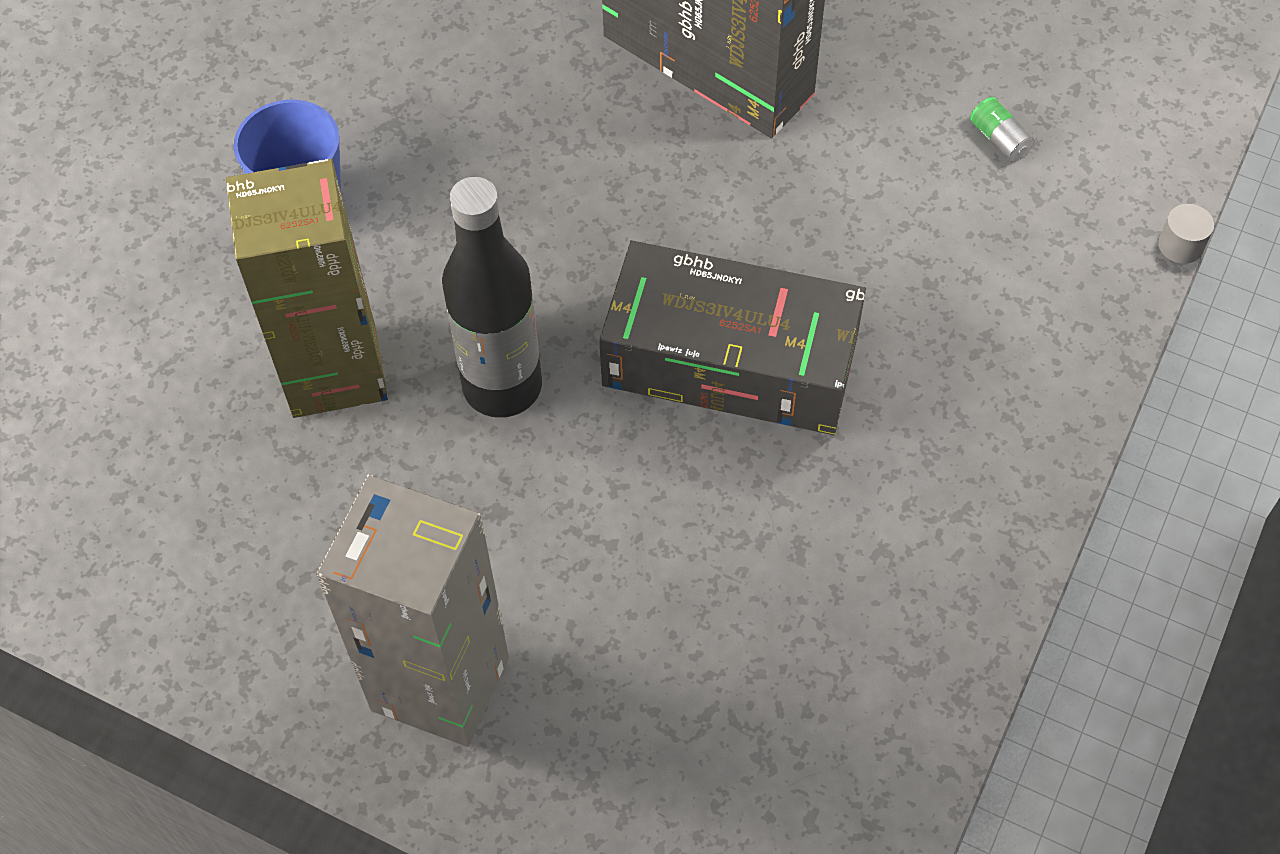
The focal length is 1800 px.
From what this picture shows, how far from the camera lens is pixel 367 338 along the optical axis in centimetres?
126.1

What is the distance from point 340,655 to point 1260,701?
2.937 ft

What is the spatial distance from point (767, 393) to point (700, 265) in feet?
0.35

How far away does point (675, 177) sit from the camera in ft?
4.71

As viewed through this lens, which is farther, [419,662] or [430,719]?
[430,719]

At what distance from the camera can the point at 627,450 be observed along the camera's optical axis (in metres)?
1.31

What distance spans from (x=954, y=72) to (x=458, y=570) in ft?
2.26

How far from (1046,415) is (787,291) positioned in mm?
213

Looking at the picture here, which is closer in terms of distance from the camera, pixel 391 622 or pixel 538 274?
pixel 391 622

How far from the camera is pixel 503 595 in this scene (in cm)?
125.8

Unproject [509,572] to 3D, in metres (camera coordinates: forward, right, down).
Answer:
(1.266, -0.092, 0.102)

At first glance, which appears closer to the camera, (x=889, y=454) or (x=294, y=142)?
(x=889, y=454)

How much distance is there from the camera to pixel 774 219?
1.41m

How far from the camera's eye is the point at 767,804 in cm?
118.1

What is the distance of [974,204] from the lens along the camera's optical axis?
1419mm

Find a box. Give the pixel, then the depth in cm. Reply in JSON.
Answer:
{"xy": [417, 608], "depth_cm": 101.3}

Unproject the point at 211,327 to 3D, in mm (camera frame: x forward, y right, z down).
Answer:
(1371, -327, -76)

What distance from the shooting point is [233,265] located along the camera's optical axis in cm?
139.9
